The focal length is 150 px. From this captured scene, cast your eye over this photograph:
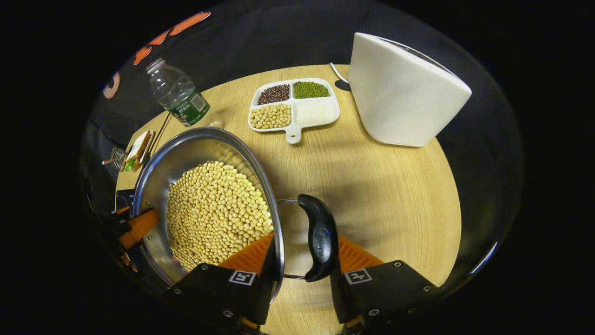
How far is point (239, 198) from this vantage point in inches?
7.43

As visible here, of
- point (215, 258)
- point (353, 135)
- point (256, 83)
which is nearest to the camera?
point (215, 258)

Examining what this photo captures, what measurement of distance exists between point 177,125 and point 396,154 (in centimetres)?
52.3

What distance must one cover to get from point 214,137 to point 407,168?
0.282 m

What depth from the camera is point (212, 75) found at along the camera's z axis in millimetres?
338

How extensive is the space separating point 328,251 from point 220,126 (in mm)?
295

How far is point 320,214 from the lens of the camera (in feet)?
0.381

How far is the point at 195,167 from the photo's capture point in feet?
0.703

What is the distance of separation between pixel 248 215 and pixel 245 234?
0.029 meters

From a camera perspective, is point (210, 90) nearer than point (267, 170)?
No

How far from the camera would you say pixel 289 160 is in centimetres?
21.1

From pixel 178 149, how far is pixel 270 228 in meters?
0.196

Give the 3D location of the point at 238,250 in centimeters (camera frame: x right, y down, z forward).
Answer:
(-7.7, 11.5, 15.5)

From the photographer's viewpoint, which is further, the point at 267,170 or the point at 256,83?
the point at 256,83

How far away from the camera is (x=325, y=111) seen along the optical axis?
234 mm

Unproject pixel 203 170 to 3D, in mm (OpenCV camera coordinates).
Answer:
(-156, -2, 210)

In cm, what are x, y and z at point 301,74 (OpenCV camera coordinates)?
(0.8, -29.5, 31.9)

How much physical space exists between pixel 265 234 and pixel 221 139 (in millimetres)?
144

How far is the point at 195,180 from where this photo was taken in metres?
0.205

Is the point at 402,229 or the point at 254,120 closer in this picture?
the point at 402,229

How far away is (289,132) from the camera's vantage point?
0.694 ft

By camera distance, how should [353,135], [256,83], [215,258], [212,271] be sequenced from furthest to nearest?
[256,83], [353,135], [215,258], [212,271]

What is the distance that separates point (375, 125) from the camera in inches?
6.89
